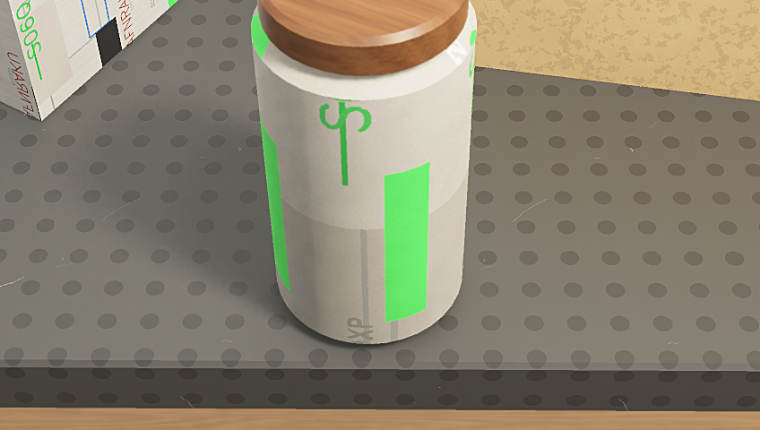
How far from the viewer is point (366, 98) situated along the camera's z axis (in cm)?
38.7

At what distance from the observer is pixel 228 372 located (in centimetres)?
48.0

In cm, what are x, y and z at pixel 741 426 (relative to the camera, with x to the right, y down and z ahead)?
(34.7, 20.3, 127.0)

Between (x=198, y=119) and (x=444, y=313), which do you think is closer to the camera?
(x=444, y=313)

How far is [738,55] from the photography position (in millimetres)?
552

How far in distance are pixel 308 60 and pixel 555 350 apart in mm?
158

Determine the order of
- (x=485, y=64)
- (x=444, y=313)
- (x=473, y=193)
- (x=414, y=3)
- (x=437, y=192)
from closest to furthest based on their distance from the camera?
1. (x=414, y=3)
2. (x=437, y=192)
3. (x=444, y=313)
4. (x=473, y=193)
5. (x=485, y=64)

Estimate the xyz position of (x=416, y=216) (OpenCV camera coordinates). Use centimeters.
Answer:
(1.2, 0.0, 43.1)

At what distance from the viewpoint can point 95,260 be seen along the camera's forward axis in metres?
0.511

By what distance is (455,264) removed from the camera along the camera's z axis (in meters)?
0.472

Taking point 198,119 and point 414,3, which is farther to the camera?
point 198,119

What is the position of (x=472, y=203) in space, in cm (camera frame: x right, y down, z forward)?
(3.7, -0.4, 52.9)

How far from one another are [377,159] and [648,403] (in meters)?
0.158

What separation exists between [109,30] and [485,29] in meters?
0.164

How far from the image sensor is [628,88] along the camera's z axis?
1.882 feet

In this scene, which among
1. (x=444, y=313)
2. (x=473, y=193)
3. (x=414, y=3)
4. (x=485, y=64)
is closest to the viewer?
(x=414, y=3)

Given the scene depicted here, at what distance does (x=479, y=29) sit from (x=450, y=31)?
183 mm

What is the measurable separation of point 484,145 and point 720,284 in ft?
0.372

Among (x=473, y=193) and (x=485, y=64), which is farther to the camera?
(x=485, y=64)

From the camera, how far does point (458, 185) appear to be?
1.444 feet

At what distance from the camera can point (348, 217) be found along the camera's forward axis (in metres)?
0.425

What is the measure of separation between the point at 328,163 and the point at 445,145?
3.8 centimetres

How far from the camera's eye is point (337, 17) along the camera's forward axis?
0.381 m
